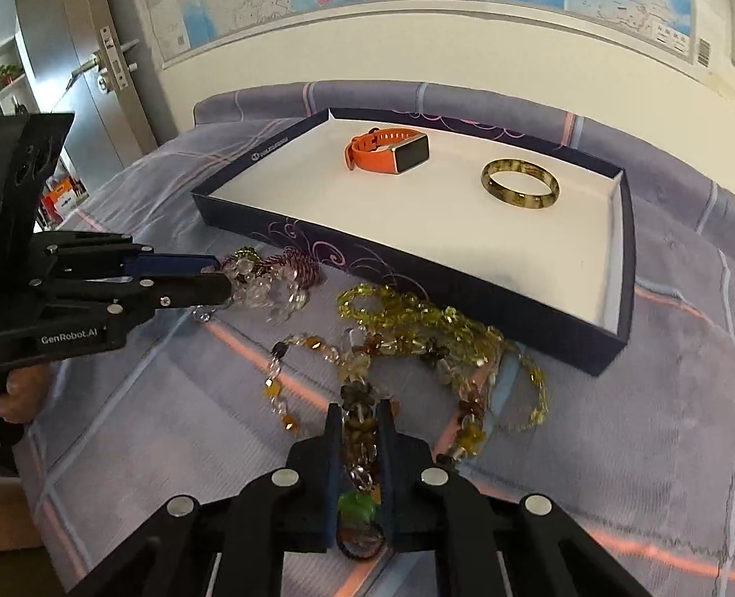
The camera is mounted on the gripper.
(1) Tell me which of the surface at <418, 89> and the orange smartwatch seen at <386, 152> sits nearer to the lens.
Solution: the orange smartwatch seen at <386, 152>
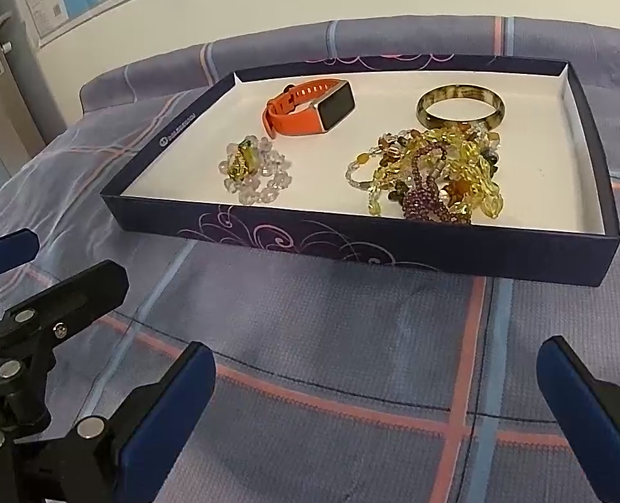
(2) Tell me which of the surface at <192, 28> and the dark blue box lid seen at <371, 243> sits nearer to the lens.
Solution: the dark blue box lid seen at <371, 243>
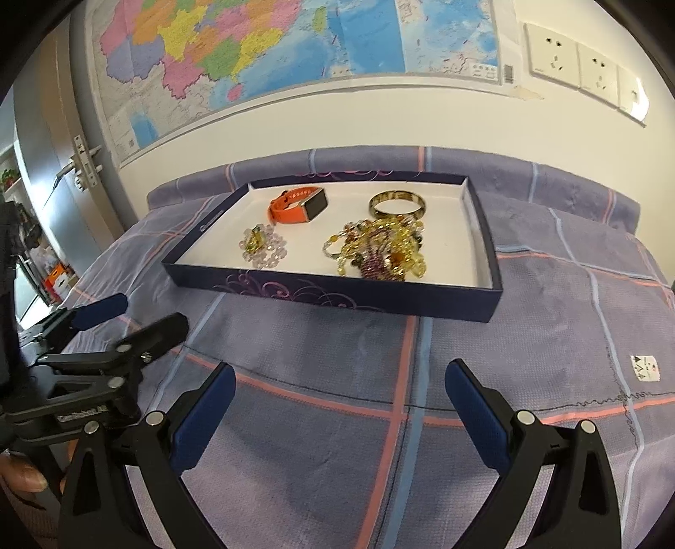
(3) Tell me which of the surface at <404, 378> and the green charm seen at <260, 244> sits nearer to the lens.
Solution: the surface at <404, 378>
